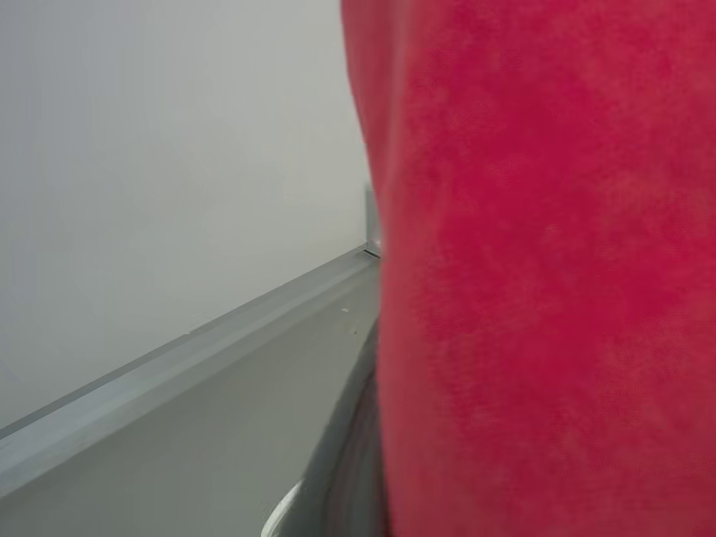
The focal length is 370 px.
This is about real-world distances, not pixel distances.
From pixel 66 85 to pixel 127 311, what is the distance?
0.344 m

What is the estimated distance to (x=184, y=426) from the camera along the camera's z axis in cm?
68.9

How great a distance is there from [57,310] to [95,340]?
105 millimetres

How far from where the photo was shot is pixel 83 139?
0.463 meters

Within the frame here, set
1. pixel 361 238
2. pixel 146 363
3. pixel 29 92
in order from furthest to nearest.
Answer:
pixel 361 238 → pixel 146 363 → pixel 29 92

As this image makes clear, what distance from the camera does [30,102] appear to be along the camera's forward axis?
416mm

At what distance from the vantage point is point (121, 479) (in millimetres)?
610

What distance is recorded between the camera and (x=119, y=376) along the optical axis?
682 millimetres

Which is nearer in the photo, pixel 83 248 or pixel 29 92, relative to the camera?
pixel 29 92

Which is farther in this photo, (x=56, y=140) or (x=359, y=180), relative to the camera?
(x=359, y=180)

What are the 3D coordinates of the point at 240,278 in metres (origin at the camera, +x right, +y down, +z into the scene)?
(-0.255, 0.022, 0.848)

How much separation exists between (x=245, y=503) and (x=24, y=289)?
418 millimetres

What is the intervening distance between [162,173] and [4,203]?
0.644 feet

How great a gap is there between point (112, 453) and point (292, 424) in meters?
0.292

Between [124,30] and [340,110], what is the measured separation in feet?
1.529

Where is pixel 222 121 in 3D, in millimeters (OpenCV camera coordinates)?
(-228, -250, 653)

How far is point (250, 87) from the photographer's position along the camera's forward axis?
2.254ft

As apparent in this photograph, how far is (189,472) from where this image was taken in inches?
24.43

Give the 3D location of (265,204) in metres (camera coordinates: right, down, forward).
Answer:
(-0.196, -0.137, 0.825)

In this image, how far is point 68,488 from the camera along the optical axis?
0.602 metres

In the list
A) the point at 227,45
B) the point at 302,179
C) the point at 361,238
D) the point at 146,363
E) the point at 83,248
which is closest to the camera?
the point at 83,248

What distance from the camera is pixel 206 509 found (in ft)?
1.875

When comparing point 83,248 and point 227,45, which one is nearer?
point 83,248
